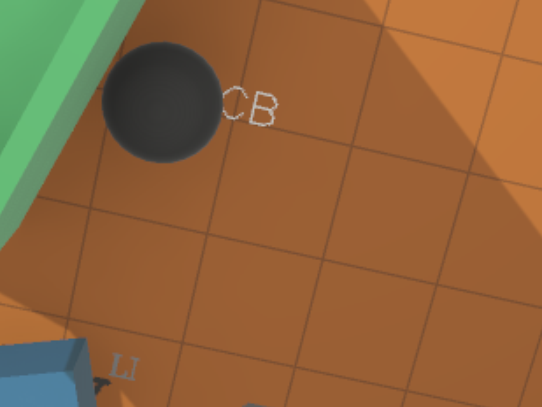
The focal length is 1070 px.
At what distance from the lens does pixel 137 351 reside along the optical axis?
0.25 meters

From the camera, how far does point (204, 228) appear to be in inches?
9.46

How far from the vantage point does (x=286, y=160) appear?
0.24 meters

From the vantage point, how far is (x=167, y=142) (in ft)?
0.69

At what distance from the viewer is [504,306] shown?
0.807 feet

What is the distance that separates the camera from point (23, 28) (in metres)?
0.23

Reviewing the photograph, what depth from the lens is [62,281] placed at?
0.24 metres

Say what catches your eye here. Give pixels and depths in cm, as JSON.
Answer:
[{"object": "ball", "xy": [162, 102], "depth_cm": 20.8}]

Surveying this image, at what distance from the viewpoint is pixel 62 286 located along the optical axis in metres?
0.24
